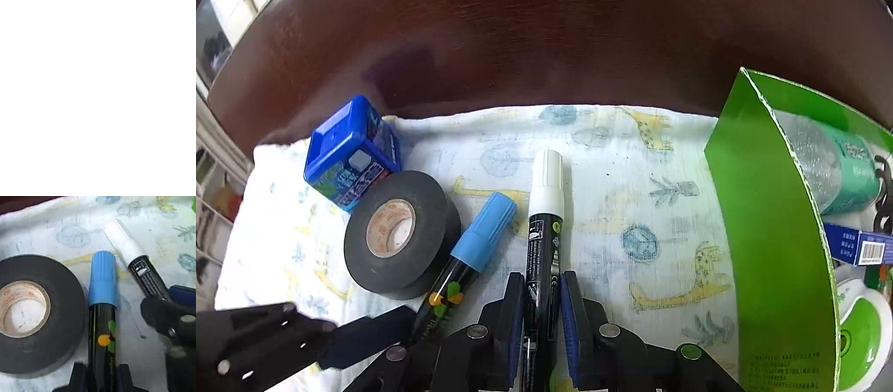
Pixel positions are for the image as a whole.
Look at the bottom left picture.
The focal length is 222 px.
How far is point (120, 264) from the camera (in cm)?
16.0
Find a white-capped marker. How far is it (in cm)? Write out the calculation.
Location: (139, 260)
Endpoints: (128, 270), (148, 256)
Span in the image = √((148 - 128)² + (270 - 256)²) = 24 px
Real span ≈ 1.7 cm
Distance = focal length · real span / span in the image = 222 · 1.7 / 24 = 15.7 cm
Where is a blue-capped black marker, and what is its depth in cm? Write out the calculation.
Location: (101, 310)
Endpoints: (87, 363), (116, 363)
Span in the image = 116 - 87 = 29 px
Real span ≈ 1.5 cm
Distance = focal length · real span / span in the image = 222 · 1.5 / 29 = 11.5 cm
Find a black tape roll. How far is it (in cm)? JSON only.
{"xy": [23, 316], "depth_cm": 13.2}
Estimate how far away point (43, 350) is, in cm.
11.0
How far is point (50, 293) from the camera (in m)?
0.12
